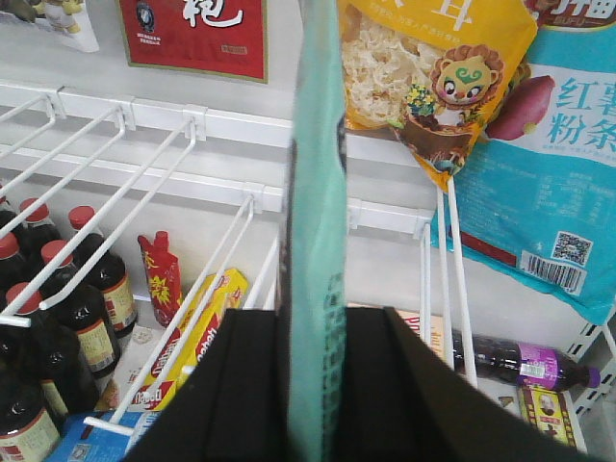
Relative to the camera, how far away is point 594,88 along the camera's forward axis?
0.365 meters

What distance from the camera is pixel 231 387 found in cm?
8.2

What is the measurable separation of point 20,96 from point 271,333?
588mm

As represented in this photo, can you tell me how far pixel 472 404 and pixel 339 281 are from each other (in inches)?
1.16

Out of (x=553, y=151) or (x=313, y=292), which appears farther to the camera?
(x=553, y=151)

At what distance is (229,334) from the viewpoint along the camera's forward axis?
99mm

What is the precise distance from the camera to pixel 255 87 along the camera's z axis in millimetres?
526

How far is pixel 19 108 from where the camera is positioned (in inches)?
21.91

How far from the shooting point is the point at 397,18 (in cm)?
38.9

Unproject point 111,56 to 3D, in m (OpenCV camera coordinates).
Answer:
(-0.218, -0.183, 0.532)

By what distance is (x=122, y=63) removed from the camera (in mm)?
534

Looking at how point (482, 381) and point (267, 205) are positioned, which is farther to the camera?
point (482, 381)

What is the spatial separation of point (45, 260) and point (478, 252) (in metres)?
0.484

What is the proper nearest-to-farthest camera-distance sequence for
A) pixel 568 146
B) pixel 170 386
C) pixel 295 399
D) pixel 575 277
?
pixel 295 399 → pixel 568 146 → pixel 575 277 → pixel 170 386

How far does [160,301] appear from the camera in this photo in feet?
2.377

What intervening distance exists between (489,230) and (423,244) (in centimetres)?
11.5

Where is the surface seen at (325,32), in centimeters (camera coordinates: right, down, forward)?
(0.3, -3.5, 8.9)

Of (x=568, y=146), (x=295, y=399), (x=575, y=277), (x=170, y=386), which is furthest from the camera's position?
(x=170, y=386)

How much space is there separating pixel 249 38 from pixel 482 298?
18.35 inches

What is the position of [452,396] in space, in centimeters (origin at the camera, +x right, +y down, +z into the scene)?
(2.3, 2.7, 7.5)

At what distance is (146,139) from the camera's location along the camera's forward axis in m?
0.594

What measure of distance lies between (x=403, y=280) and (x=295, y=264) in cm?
61.3

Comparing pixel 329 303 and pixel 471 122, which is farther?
pixel 471 122
